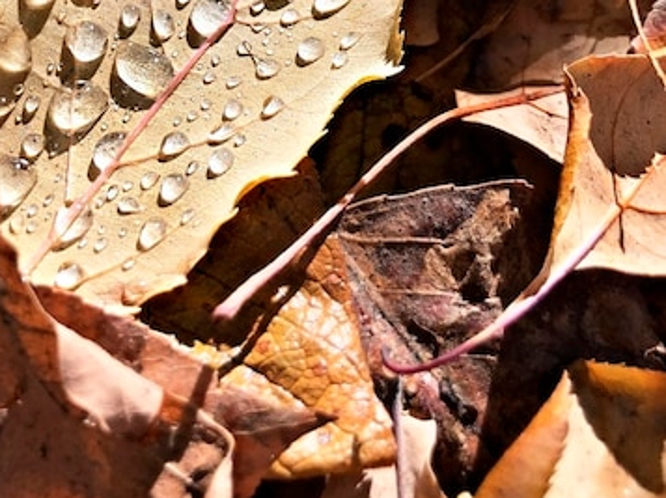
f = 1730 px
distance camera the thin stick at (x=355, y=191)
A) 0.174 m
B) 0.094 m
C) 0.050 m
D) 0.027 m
A) 0.174 m

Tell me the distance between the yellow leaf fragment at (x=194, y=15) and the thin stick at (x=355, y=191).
0.024 m

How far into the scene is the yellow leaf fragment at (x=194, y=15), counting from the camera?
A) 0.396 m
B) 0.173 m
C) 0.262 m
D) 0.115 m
B) 0.173 m

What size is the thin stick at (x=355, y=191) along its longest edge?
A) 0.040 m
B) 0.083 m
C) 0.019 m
A) 0.040 m

